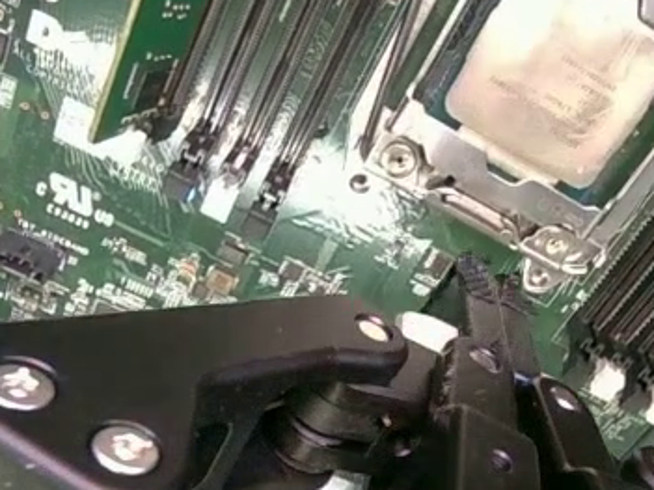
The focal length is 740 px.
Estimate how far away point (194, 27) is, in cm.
16.3
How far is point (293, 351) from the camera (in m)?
0.10
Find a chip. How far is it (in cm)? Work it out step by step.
Location: (563, 75)
Edges: (483, 26), (638, 123)
Size in the image = √((638 − 483)² + (123 − 26)²) = 183 px
Real size ≈ 4.3 cm
Distance = focal length × real size ÷ size in the image = 740 × 4.3 ÷ 183 = 17.4 cm
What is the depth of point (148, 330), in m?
0.09
